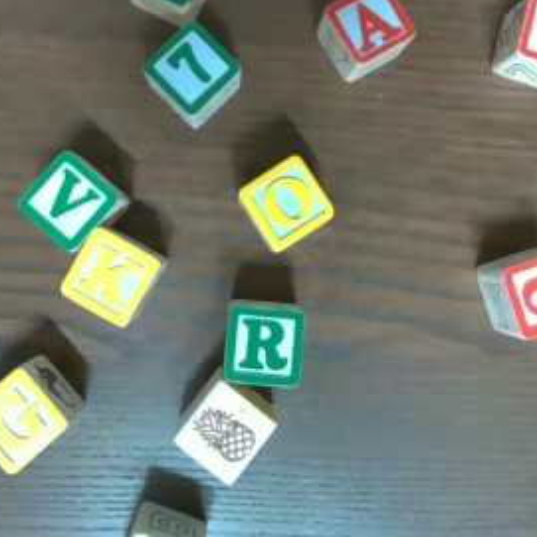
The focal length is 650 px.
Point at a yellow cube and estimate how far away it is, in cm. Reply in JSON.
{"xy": [284, 201], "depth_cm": 25.9}
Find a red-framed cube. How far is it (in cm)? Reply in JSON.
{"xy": [367, 30], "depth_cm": 26.8}
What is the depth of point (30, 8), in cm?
29.2
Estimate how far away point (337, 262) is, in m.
0.29
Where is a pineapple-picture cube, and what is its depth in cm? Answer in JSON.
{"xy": [226, 427], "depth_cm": 24.9}
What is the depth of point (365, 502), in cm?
27.8
